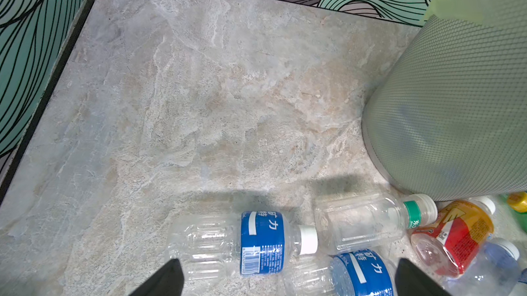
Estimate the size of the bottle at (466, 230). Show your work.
Physical span: about 13.2 cm
Endpoints: (424, 262), (495, 209)
Span in pixels = sqrt((495 - 424)^2 + (262 - 209)^2) = 89 px
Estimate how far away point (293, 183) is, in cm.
32.1
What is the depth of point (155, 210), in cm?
27.4
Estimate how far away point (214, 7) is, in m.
0.410
